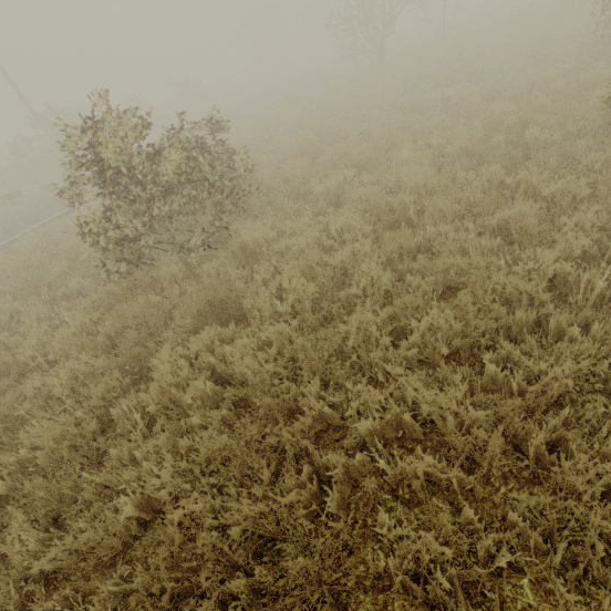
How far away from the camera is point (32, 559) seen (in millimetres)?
2870

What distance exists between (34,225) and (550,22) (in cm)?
2283

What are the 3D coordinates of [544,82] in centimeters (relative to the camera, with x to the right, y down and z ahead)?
(570, -530, 840)

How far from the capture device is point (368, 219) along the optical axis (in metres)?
6.13

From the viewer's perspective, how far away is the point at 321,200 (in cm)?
713

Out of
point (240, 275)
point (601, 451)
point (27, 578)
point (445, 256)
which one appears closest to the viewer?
point (601, 451)

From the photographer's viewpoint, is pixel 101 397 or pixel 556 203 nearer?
pixel 101 397

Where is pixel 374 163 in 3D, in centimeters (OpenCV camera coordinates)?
(157, -317, 803)

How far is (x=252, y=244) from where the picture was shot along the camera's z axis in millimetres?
6366

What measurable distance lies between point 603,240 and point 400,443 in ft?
9.95

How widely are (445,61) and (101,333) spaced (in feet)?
63.2

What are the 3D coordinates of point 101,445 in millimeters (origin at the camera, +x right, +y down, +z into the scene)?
(-2244, 1556, 3969)

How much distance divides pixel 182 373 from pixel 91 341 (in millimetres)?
2204

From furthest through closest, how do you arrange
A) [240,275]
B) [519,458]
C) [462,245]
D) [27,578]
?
[240,275], [462,245], [27,578], [519,458]

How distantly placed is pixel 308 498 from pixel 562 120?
840cm

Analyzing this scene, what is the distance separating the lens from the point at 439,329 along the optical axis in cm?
354

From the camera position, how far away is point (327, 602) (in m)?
2.33

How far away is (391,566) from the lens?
7.03 feet

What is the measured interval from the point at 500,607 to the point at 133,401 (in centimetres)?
385

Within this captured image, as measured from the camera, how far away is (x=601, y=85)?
26.1 feet

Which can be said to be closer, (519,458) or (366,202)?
(519,458)

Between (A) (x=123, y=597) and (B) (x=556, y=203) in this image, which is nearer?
(A) (x=123, y=597)

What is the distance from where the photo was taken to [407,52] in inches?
933
